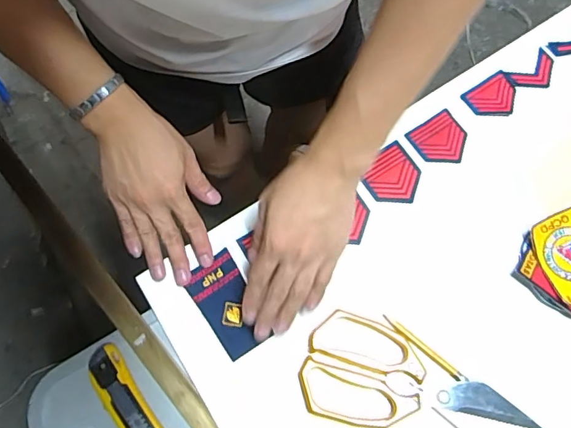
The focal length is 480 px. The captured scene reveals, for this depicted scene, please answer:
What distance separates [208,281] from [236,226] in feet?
0.209

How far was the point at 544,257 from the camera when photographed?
20.19 inches

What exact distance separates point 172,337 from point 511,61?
0.512 metres

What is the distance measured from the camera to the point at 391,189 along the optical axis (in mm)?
537

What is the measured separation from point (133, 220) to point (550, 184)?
18.84 inches

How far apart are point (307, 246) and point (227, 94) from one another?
9.96 inches

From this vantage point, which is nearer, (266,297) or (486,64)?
(266,297)

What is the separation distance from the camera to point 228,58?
18.49 inches

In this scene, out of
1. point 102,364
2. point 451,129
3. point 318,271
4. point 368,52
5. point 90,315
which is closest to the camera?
point 368,52

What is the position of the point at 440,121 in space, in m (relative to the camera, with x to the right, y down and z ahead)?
(0.183, -0.109, 0.558)

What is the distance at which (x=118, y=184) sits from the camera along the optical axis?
0.458 meters

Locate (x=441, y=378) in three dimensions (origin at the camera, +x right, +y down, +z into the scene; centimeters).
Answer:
(15.1, 15.8, 47.9)

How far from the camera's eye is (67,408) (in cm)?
47.8

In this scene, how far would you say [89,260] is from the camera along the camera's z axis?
0.507m

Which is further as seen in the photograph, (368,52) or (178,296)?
(178,296)

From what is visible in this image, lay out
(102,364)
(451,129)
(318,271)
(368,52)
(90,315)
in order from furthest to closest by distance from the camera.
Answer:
(90,315) → (451,129) → (102,364) → (318,271) → (368,52)

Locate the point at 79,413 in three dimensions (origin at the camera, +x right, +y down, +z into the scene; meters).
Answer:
(-0.198, 0.190, 0.476)

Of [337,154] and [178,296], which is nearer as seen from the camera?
[337,154]

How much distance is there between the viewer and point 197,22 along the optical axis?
371 millimetres

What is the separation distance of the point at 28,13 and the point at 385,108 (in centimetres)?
29.8

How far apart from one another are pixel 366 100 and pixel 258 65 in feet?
0.595

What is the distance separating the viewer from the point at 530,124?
1.904 feet

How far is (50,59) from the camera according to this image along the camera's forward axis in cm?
39.5
